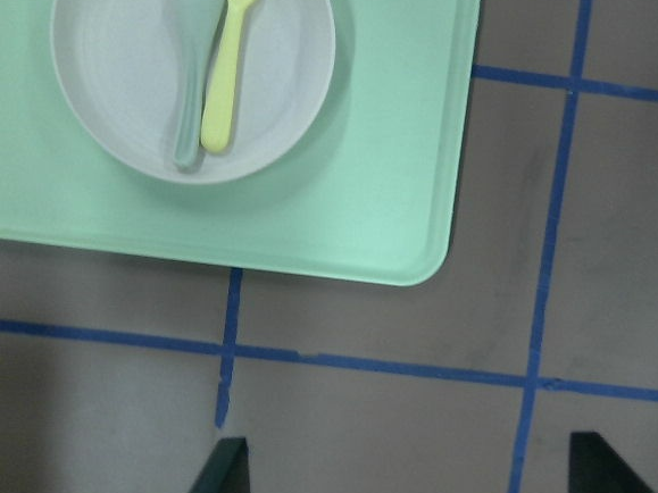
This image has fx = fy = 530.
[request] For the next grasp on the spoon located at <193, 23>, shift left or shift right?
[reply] left
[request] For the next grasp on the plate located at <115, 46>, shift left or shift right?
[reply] left
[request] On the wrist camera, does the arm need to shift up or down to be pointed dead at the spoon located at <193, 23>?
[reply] up
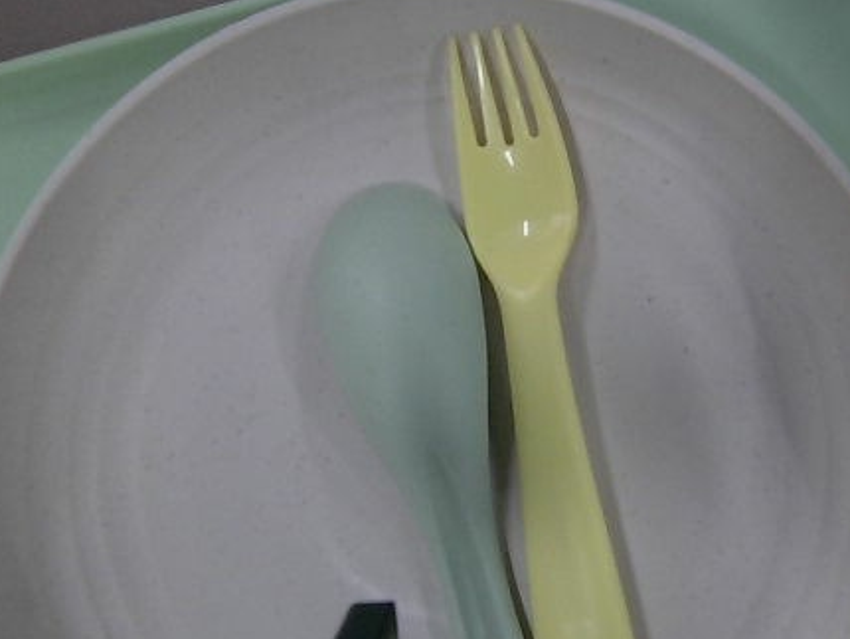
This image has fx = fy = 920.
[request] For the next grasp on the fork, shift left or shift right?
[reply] left
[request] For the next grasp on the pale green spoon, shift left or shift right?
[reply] left
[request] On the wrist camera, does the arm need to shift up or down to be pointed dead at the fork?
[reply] up
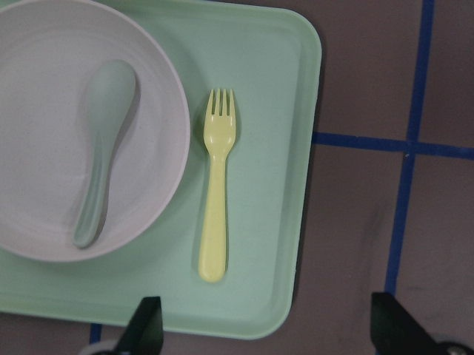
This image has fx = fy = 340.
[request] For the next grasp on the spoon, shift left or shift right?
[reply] left
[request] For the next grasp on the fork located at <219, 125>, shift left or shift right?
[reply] left
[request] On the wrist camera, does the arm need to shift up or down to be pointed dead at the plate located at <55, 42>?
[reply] up
